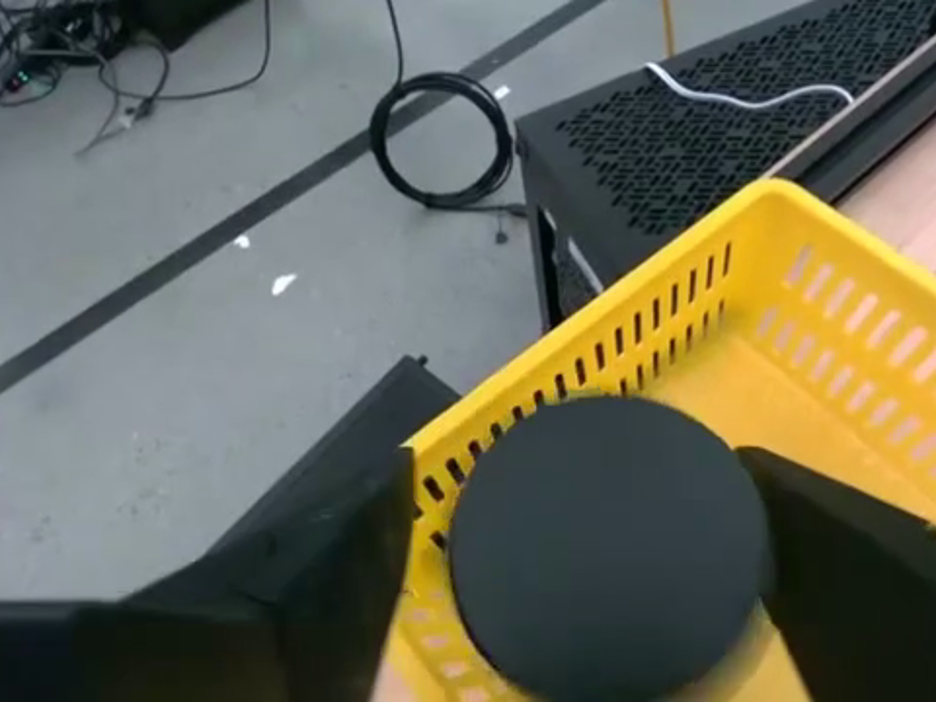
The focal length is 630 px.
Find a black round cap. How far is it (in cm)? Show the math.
Pixel: (605, 537)
Endpoints: (445, 548), (771, 548)
Size in the image = 771 - 445 = 326 px
True size ≈ 4.4 cm
Distance = focal length · true size / size in the image = 630 · 4.4 / 326 = 8.5 cm
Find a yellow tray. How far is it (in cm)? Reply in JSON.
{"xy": [897, 334], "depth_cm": 16.5}
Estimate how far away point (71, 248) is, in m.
1.454
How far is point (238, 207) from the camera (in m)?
1.459
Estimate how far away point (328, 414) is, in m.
1.155
